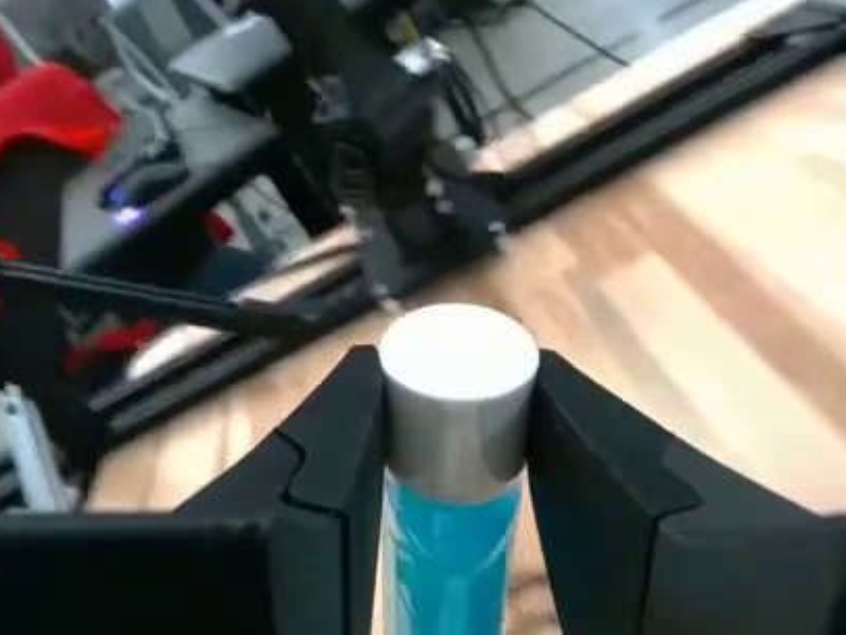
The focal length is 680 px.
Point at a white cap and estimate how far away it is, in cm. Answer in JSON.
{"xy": [460, 356], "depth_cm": 9.4}
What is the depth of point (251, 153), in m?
0.959
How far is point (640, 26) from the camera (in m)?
2.927
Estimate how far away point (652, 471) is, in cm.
6.6
